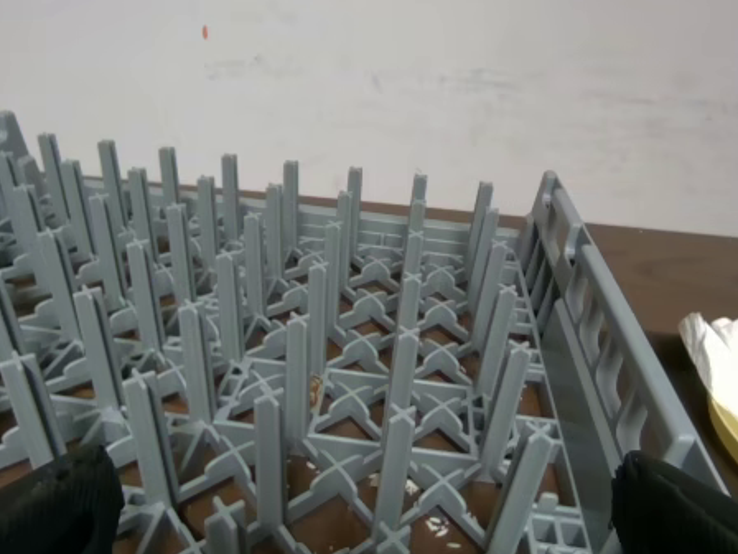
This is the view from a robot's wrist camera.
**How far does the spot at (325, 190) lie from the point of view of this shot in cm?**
60.8 centimetres

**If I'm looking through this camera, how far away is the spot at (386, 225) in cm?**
49.3 centimetres

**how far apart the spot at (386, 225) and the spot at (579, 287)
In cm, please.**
20.5 centimetres

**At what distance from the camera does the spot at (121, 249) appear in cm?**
45.1 centimetres

